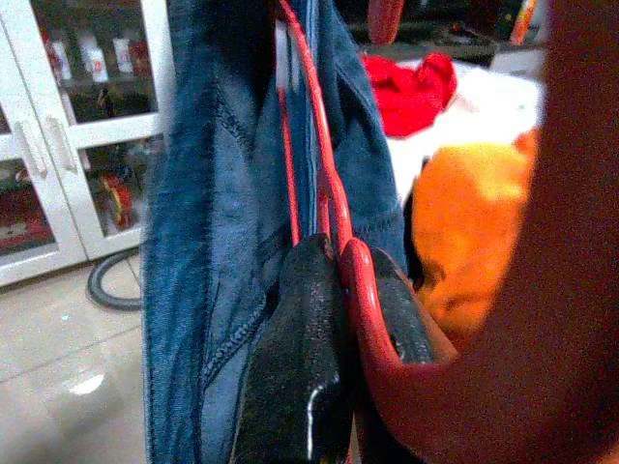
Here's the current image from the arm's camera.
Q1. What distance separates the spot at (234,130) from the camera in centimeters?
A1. about 17.6 centimeters

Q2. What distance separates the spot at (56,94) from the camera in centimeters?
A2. about 92.9 centimeters

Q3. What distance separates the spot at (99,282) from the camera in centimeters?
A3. about 116.8 centimeters

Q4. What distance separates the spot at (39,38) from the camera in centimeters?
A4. about 85.2 centimeters

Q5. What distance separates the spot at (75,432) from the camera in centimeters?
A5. about 82.1 centimeters

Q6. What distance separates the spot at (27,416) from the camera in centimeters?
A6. about 84.6 centimeters

